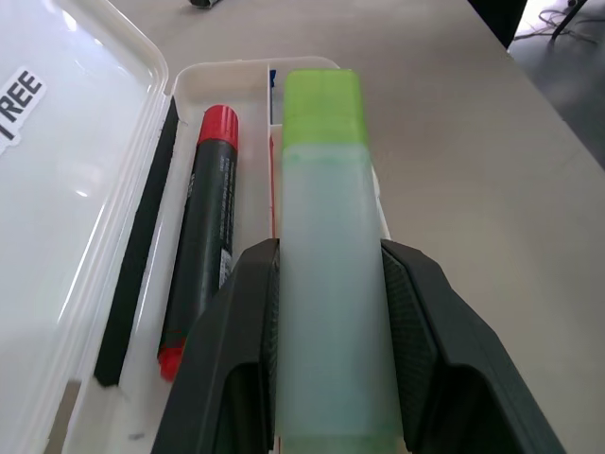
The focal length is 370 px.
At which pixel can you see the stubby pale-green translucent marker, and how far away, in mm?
(326,274), 86 mm

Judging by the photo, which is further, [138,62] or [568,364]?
[138,62]

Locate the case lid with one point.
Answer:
[66, 180]

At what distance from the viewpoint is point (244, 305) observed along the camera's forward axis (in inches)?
2.65

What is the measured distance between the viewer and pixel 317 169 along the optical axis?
3.97 inches

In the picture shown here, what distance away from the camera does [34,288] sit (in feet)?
0.321

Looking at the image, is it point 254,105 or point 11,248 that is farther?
point 254,105

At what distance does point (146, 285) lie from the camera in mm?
130

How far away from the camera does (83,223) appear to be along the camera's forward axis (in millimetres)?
119

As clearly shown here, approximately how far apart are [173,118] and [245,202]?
70 mm

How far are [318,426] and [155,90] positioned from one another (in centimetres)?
17.9

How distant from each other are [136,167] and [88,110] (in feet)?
0.093

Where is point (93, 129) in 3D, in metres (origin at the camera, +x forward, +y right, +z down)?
(0.143, -0.081, -0.039)

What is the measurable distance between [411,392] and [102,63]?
0.592 ft

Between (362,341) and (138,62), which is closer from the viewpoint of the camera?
(362,341)

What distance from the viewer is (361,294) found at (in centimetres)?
8.3

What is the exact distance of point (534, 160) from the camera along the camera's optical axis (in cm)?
17.0

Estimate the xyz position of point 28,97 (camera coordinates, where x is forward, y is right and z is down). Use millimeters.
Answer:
(125, -93, -45)

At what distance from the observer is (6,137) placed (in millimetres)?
112
